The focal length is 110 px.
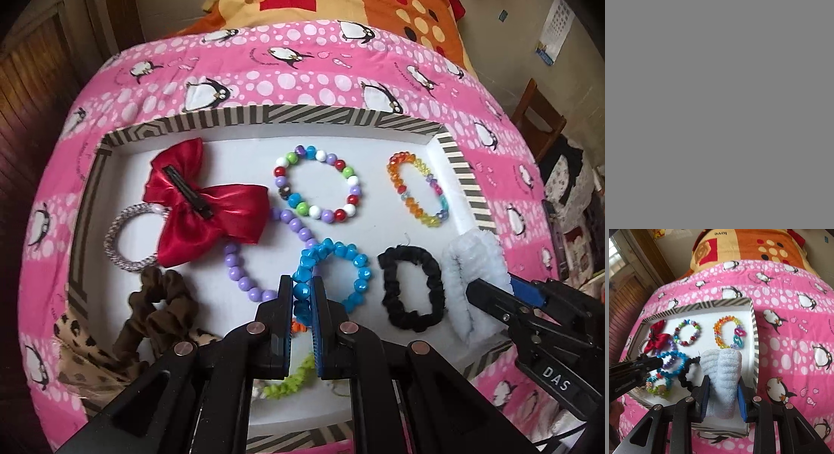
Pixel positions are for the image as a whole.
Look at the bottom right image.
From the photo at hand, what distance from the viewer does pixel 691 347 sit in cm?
20.6

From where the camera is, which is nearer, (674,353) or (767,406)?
(767,406)

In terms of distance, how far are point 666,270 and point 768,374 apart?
82.6 centimetres

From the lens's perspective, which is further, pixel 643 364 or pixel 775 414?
pixel 643 364

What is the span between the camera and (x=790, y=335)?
170 millimetres

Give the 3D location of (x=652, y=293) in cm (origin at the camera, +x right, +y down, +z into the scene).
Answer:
(-44.4, -32.7, 53.2)

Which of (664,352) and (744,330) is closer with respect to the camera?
(744,330)

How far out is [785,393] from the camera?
0.12 m

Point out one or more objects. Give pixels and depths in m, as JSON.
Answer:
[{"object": "pale blue scrunchie", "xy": [721, 367], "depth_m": 0.110}]

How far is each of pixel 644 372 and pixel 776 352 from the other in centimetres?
21.2

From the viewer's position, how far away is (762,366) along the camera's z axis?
157 mm

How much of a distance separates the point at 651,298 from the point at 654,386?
0.41 m

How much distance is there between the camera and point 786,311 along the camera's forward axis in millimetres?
194

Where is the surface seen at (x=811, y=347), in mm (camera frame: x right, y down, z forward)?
(167, 5, 148)

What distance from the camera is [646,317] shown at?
1.059 feet

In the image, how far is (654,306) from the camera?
1.110ft

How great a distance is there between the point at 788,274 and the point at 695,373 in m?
0.36

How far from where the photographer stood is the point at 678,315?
25.8 centimetres
